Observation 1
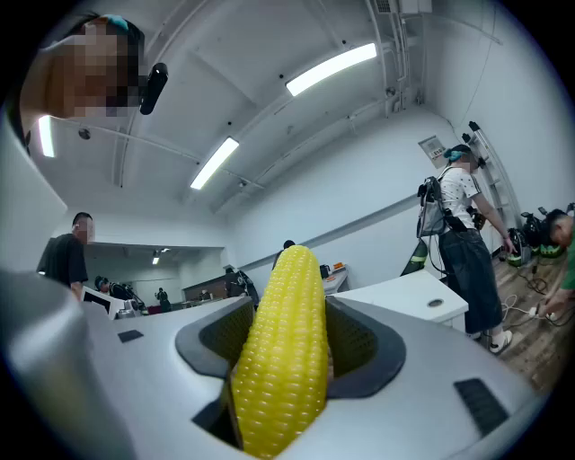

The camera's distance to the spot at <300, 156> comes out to 8.7 ft.
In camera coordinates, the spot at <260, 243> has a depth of 10.2 ft.
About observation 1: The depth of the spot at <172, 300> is 16.0 ft.
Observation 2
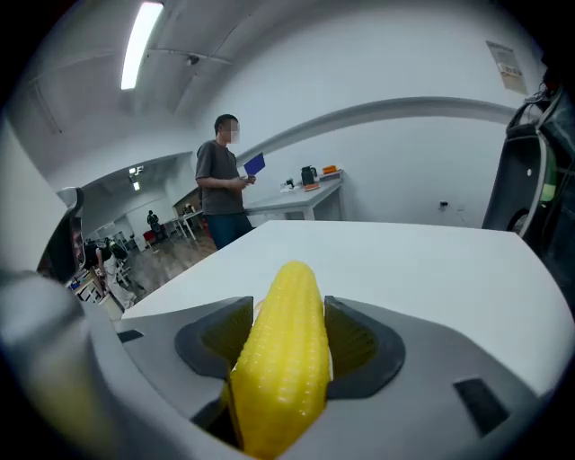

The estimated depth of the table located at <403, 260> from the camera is 0.7 ft.
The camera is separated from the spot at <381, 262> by 0.8 ft.
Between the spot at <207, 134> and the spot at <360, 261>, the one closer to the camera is the spot at <360, 261>.
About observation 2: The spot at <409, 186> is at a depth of 3.8 ft.
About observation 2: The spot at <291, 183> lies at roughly 5.4 ft from the camera.
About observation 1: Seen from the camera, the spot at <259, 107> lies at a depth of 5.5 ft.
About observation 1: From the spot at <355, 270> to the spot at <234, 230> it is 10.2 ft.
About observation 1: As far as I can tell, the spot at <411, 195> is 5.4 ft from the camera.
